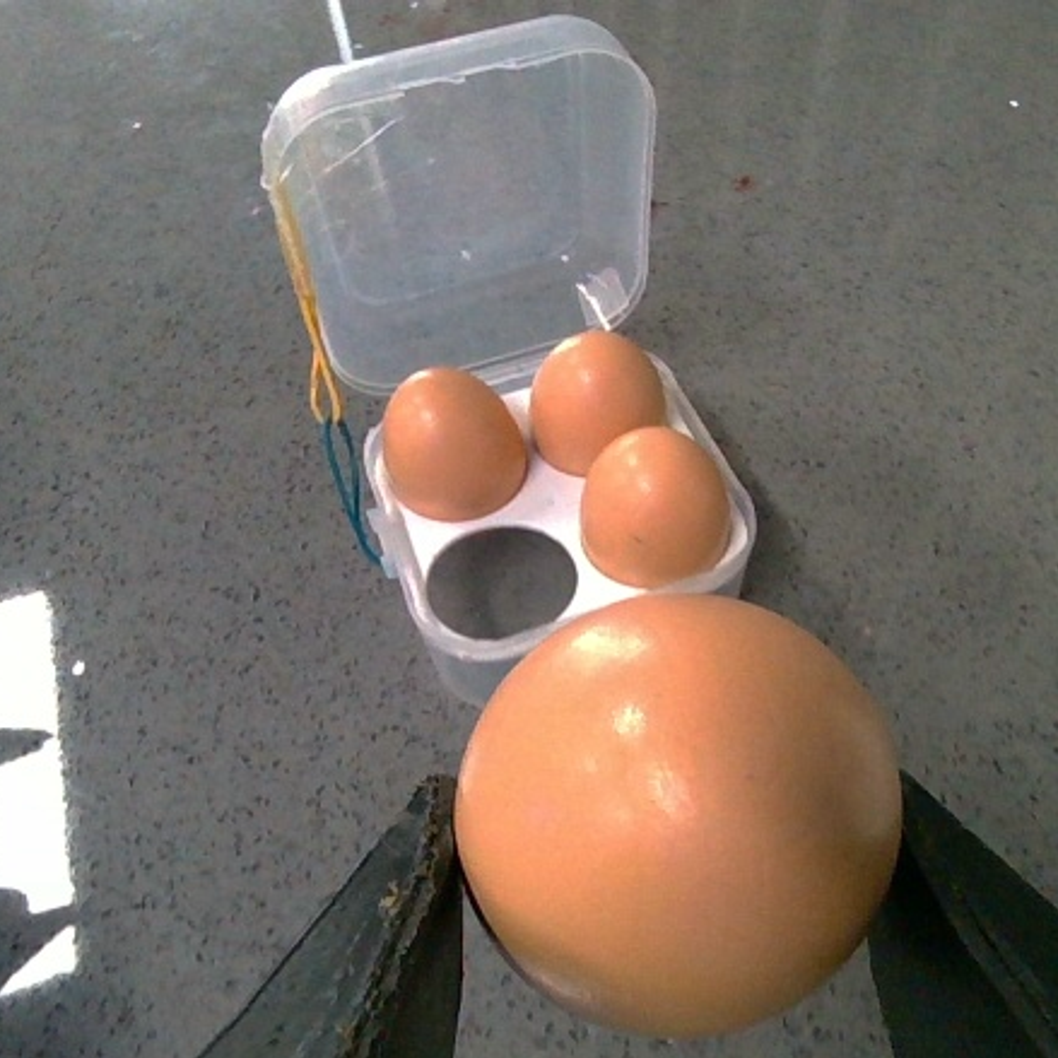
### the egg seen at 683,808 how wide
Use cm.
Around 4.1 cm.

